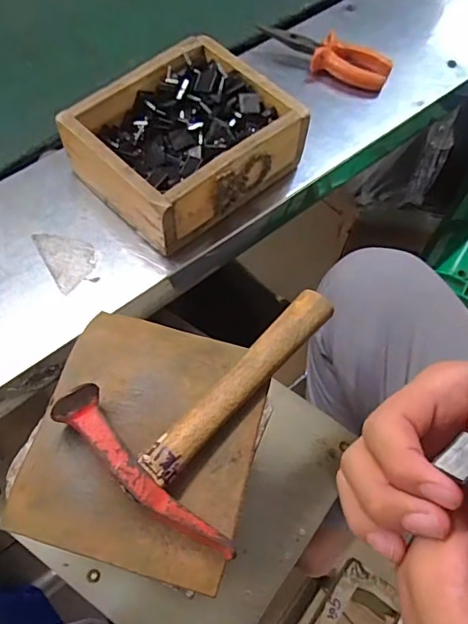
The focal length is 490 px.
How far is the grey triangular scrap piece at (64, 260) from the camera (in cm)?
45.1
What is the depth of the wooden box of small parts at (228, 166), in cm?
47.1
